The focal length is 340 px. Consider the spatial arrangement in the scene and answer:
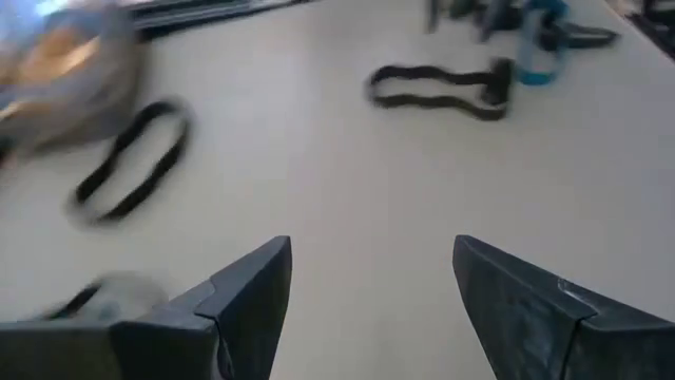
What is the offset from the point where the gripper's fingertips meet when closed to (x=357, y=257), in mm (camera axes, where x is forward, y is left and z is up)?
(157, -3, -30)

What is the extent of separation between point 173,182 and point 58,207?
0.11 meters

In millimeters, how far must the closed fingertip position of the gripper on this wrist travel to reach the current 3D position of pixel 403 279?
155

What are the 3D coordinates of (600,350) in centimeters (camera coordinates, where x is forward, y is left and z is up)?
(5.3, -4.1, -2.5)

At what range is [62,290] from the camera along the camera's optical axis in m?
0.27

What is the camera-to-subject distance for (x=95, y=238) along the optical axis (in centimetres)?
29.3

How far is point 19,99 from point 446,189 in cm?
39.4

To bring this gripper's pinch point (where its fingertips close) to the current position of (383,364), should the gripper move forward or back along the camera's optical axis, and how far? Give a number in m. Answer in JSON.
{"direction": "forward", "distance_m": 0.113}

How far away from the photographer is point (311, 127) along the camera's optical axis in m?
0.35

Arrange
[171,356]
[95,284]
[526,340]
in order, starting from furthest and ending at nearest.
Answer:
[95,284] → [526,340] → [171,356]

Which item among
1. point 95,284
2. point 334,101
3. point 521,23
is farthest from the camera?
point 521,23

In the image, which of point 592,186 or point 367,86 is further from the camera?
point 367,86

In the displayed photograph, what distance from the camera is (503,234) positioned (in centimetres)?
26.7

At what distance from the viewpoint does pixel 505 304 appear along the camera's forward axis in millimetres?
77

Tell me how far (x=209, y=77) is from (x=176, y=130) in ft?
0.28

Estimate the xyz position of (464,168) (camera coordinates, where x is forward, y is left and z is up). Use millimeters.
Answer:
(305, -111, 22)

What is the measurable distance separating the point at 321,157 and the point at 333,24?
21.9 cm

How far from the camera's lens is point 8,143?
349 mm

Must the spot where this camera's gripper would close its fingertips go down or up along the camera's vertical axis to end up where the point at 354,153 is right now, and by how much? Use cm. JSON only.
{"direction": "up", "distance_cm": 5.7}

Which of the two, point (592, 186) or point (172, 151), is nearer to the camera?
point (592, 186)

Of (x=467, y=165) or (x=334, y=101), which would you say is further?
(x=334, y=101)

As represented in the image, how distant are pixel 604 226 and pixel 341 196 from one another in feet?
0.69

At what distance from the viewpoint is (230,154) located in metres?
0.33

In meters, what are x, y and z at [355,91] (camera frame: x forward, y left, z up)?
(0.371, -0.017, 0.111)

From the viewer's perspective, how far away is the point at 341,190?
30.2 centimetres

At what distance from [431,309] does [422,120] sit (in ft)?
0.61

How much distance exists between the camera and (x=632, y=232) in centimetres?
26.0
